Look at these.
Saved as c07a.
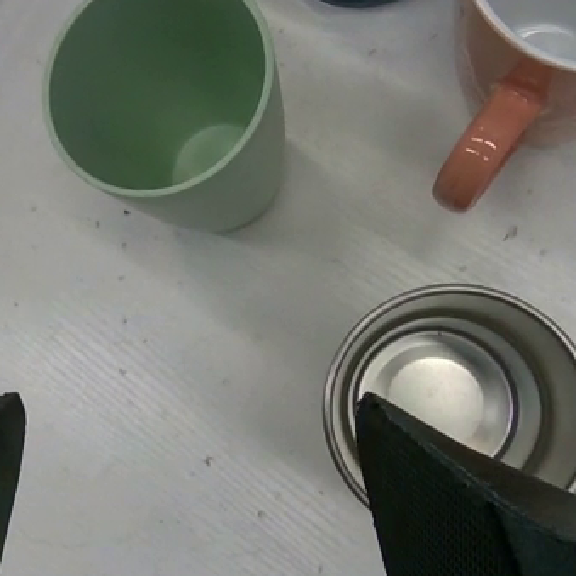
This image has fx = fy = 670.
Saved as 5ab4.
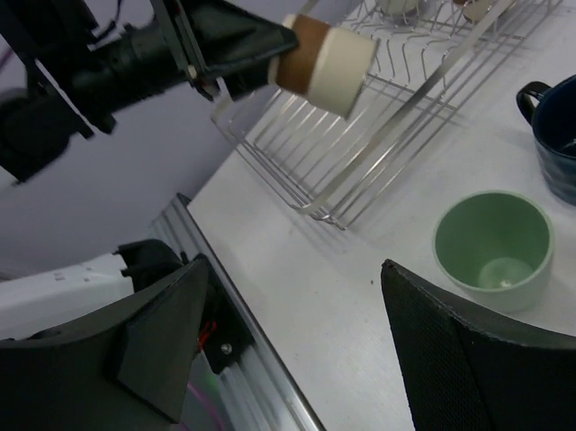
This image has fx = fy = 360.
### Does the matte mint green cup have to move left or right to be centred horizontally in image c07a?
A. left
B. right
B.

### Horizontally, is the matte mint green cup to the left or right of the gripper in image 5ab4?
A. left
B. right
B.

